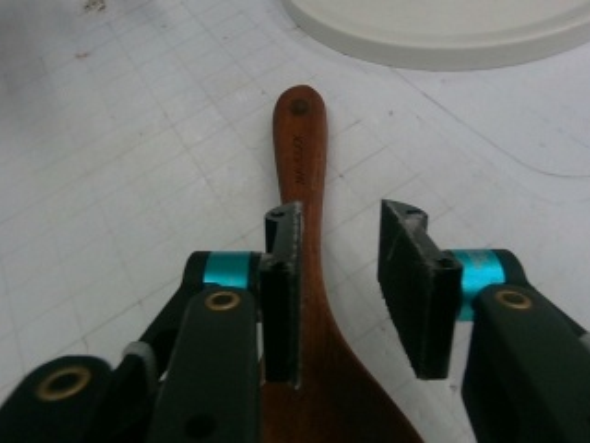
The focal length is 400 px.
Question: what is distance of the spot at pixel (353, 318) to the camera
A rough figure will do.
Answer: It's 0.14 metres away.

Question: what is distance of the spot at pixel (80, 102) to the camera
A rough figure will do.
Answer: It's 0.22 metres away.

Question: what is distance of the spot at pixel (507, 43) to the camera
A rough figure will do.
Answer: It's 0.17 metres away.

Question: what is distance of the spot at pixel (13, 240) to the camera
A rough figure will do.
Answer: It's 0.18 metres away.

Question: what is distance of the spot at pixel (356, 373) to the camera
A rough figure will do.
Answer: It's 0.10 metres away.

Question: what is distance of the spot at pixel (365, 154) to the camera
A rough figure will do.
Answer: It's 0.17 metres away.

